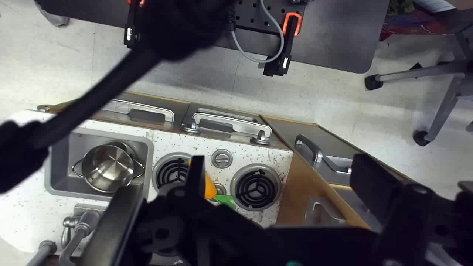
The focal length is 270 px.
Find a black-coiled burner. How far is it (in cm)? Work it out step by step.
Position in the image: (255, 187)
Opposite edges: (242, 204), (268, 178)
Span in the image = √((268 − 242)² + (204 − 178)²) = 37 px
Physical span ≈ 9.4 cm
Distance from the camera = focal length × physical span ÷ span in the image = 270 × 9.4 ÷ 37 = 68.6 cm
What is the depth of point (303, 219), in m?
0.595
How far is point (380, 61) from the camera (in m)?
1.208
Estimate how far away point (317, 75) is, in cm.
121.2
